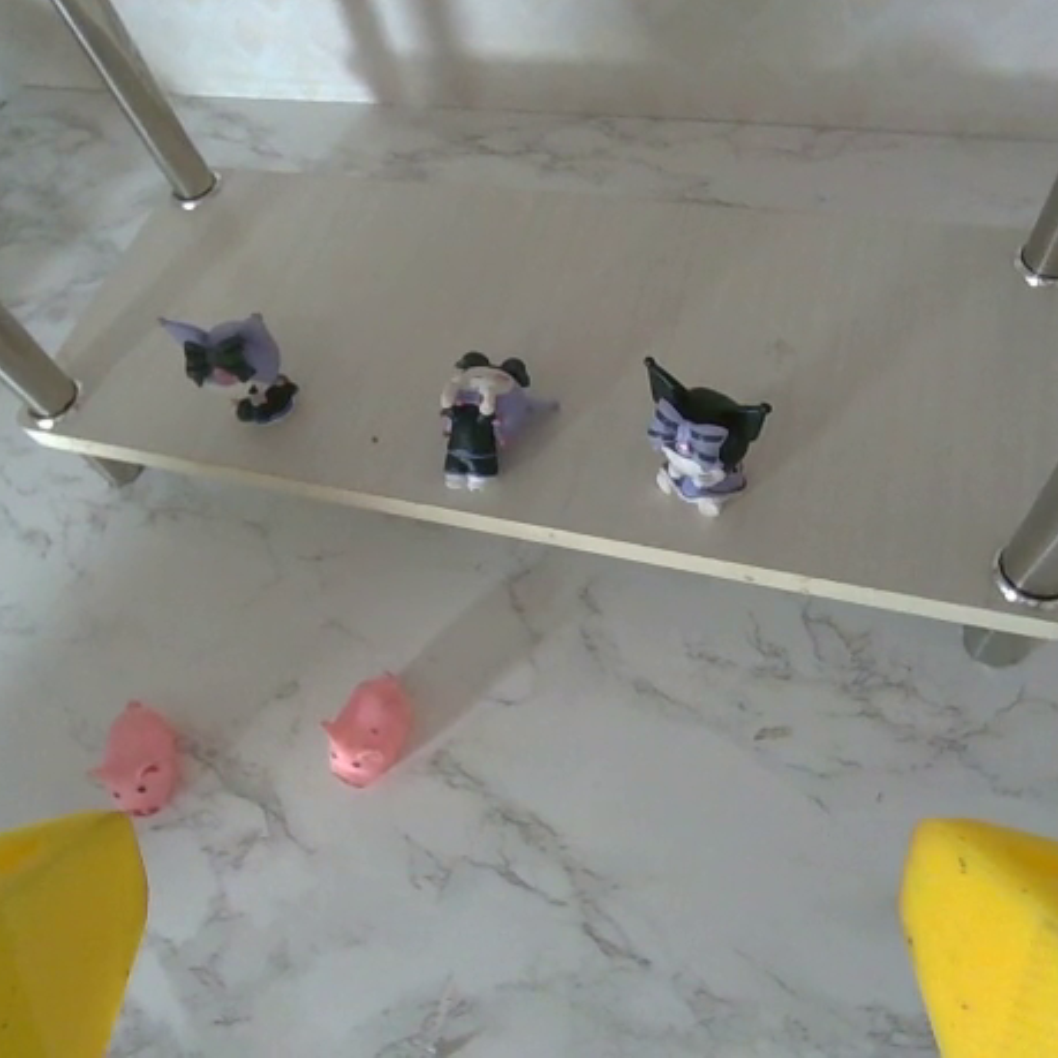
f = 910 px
Q: What's the small pink pig toy located at 369,729's width?
A: About 4.5 centimeters, judging by the image.
Q: Estimate depth: the purple figurine located at 236,353.
A: 38.9 centimeters from the camera.
